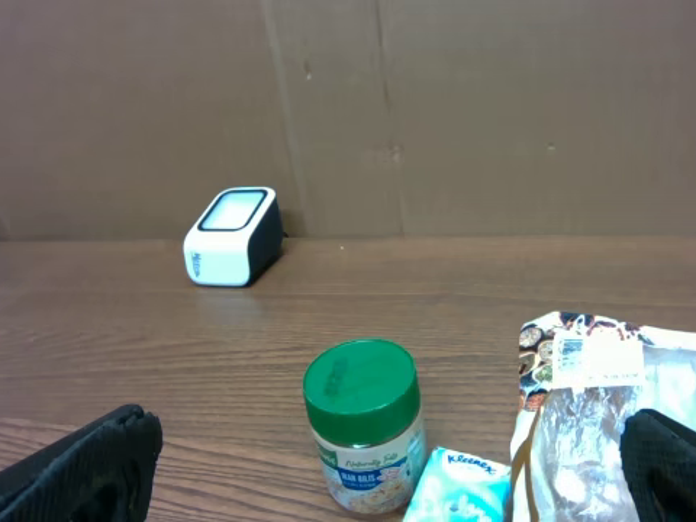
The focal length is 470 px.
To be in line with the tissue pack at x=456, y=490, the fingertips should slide 30 mm to the right.
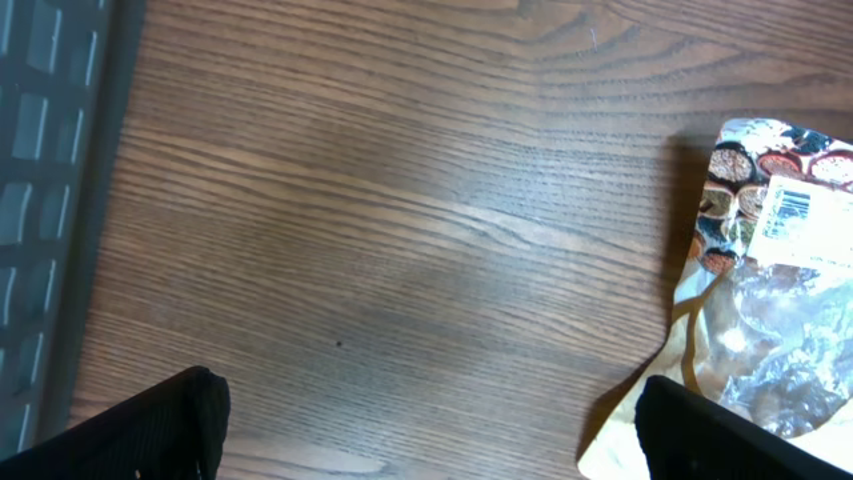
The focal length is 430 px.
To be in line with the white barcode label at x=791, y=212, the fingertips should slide 177 mm to the right.
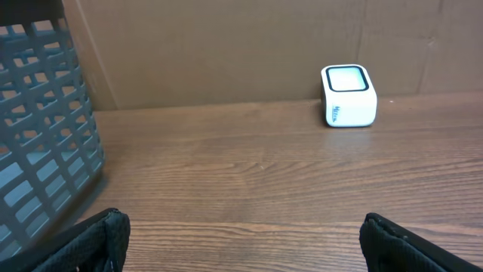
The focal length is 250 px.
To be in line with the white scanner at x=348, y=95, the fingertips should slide 193 mm to the right.
